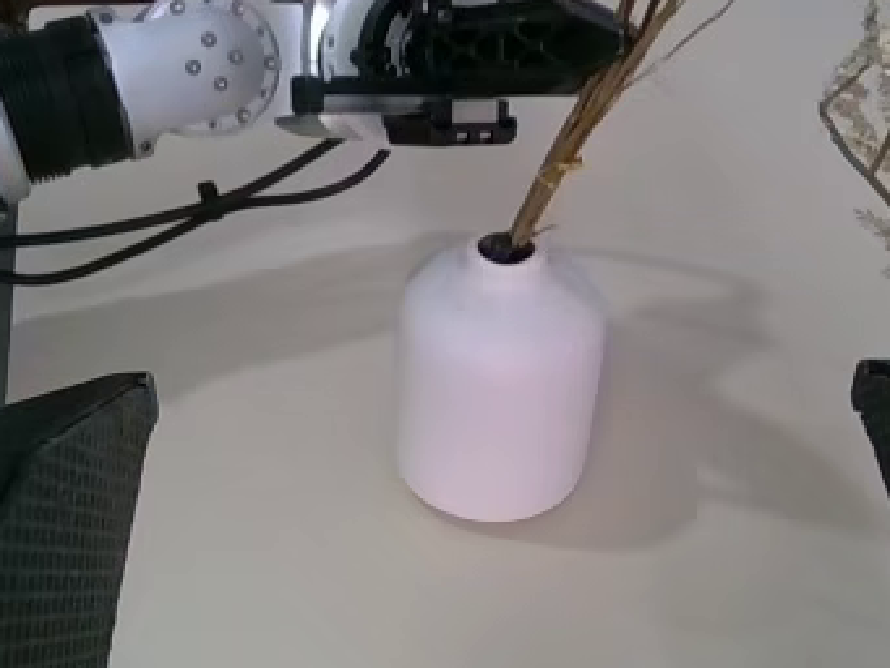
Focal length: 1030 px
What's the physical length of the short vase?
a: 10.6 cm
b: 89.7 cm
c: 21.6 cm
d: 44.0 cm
a: 10.6 cm
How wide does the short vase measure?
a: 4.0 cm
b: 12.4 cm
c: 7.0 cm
c: 7.0 cm
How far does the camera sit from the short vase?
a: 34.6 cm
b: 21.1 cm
a: 34.6 cm
